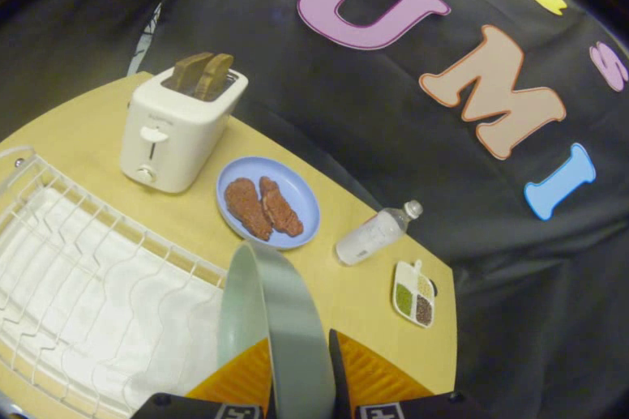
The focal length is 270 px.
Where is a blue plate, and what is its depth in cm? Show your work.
Position in the image: (304, 194)
Edges: (217, 180), (320, 223)
Apparent size = √((320 − 217)² + (223 − 180)²) = 112 px
Real size ≈ 19.9 cm
Depth = focal length × real size / apparent size = 270 × 19.9 / 112 = 48.0 cm
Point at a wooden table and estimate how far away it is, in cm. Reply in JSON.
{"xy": [355, 311], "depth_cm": 44.2}
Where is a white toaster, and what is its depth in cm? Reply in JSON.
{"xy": [177, 133], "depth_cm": 26.7}
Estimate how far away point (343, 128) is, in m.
0.629
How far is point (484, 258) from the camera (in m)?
0.773
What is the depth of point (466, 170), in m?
0.597
